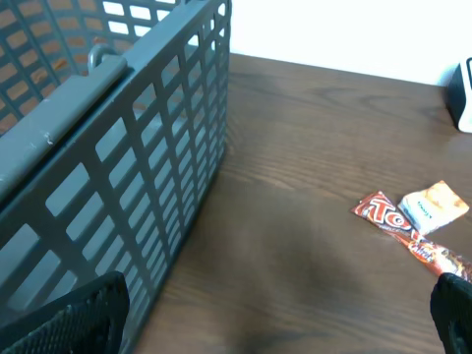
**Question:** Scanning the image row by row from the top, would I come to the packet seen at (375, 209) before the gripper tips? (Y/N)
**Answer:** Y

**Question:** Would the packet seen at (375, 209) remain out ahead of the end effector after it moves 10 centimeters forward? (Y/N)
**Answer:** Y

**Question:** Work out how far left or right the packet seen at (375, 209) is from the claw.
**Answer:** Right: 0.126 meters

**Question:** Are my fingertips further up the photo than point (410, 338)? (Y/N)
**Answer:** Y

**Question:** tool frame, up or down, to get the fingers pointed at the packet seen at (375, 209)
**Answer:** Down

